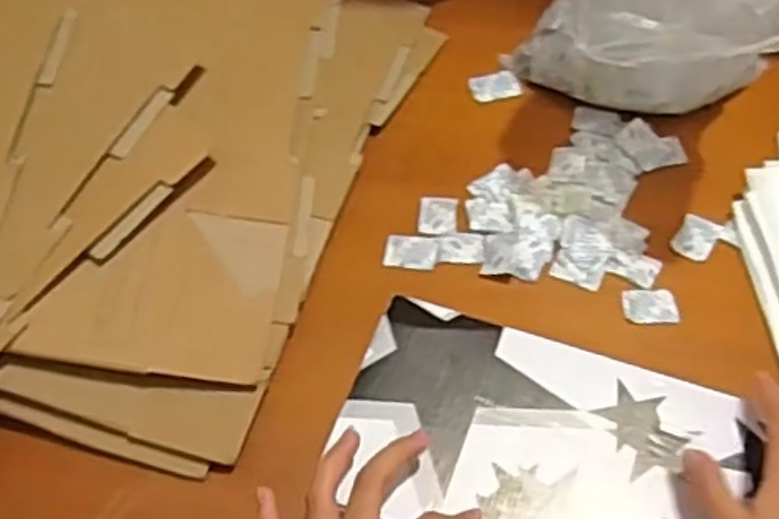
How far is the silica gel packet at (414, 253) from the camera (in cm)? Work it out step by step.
Edge pixels: (384, 250), (438, 254)
True span ≈ 4.3 cm
Span in pixels = √((438 - 384)² + (254 - 250)²) = 54 px
Focal length ≈ 900 px
Distance = focal length × true span / span in pixels = 900 × 4.3 / 54 = 71.7 cm
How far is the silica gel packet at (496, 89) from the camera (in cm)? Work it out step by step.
Edge pixels: (470, 94), (520, 81)
True span ≈ 4.6 cm
Span in pixels = √((520 - 470)² + (94 - 81)²) = 52 px
Distance = focal length × true span / span in pixels = 900 × 4.6 / 52 = 79.6 cm
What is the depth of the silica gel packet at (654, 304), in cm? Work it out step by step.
Edge pixels: (621, 306), (678, 306)
True span ≈ 4.3 cm
Span in pixels = 678 - 621 = 57 px
Distance = focal length × true span / span in pixels = 900 × 4.3 / 57 = 67.9 cm
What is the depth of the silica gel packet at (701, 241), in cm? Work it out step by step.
Edge pixels: (708, 219), (685, 259)
True span ≈ 3.7 cm
Span in pixels = √((708 - 685)² + (259 - 219)²) = 46 px
Distance = focal length × true span / span in pixels = 900 × 3.7 / 46 = 72.4 cm
